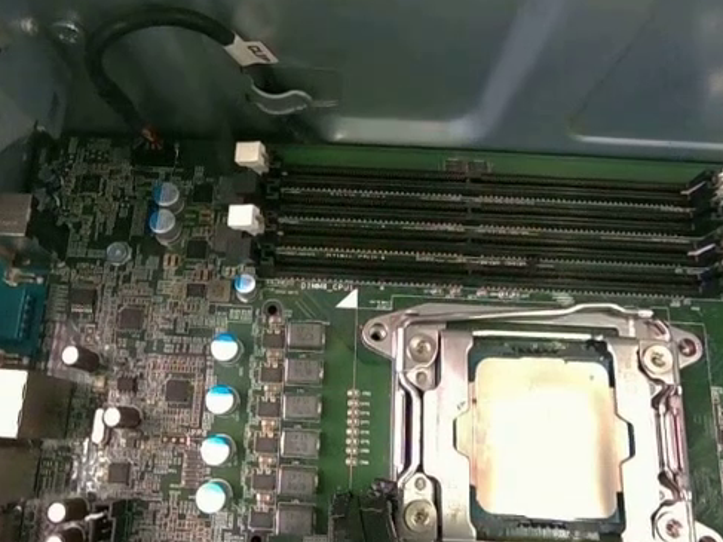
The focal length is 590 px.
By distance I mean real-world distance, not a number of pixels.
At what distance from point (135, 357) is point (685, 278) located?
17.1 centimetres

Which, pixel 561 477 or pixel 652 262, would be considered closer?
pixel 561 477

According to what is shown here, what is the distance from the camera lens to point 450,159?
19.7cm

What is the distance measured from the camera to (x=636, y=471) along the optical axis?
16.7cm

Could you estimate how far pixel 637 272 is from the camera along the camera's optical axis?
0.620 ft

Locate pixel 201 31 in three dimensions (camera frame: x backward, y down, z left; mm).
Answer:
(-145, -59, 40)

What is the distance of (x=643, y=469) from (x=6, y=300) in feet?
0.625

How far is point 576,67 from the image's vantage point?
0.160m

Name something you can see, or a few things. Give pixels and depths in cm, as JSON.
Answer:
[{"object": "cpu", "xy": [550, 434], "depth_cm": 16.7}]

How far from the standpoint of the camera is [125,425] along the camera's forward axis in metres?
0.161

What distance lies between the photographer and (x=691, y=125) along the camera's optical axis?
0.186 metres

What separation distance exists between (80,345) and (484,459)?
4.88 inches

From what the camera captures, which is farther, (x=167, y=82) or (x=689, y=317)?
(x=689, y=317)

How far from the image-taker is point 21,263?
6.94 inches

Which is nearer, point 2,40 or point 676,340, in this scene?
point 2,40

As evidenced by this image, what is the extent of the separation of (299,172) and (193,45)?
0.052 metres

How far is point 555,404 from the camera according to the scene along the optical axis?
0.170m

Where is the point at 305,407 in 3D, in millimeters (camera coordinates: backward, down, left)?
(-166, 39, 16)
